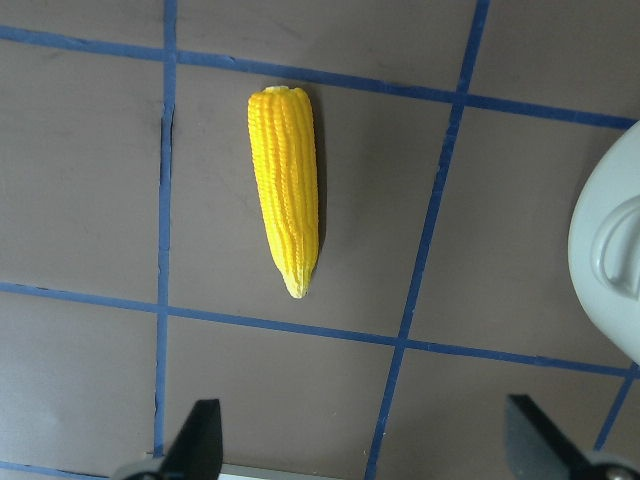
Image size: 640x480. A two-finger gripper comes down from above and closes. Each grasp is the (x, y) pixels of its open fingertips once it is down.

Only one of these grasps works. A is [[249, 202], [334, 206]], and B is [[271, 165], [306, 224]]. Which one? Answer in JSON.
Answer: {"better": "A", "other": "too_narrow"}

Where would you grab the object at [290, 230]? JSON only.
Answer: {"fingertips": [[251, 199], [329, 194]]}

